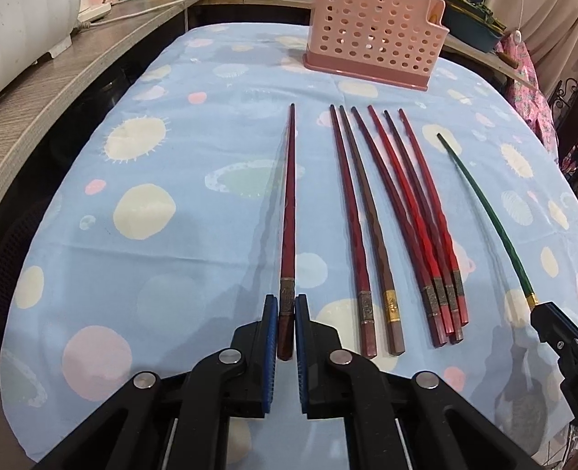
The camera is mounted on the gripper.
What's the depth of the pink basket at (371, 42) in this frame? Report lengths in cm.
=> About 28.1 cm.
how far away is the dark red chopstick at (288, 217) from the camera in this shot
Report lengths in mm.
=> 179 mm, roughly.
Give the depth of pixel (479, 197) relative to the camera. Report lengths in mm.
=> About 221 mm.
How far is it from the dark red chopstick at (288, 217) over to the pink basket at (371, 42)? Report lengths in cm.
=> About 27.5 cm, straight-line.
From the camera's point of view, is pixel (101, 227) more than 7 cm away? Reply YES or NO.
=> YES
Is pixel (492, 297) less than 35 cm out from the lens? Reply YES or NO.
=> YES
